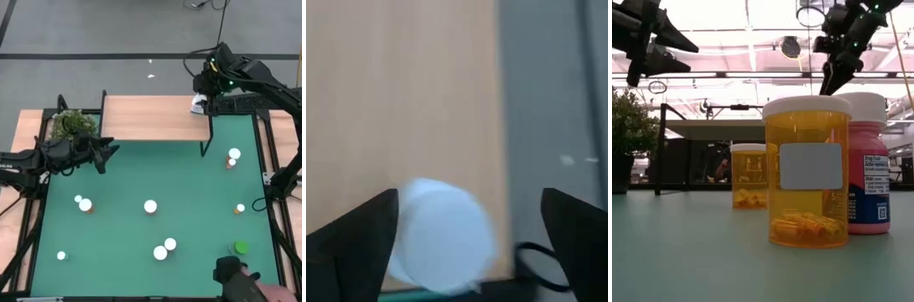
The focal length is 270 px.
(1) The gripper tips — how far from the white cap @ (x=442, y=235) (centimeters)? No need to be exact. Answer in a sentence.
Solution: Measured from the fingertips, the white cap @ (x=442, y=235) is 2 cm away.
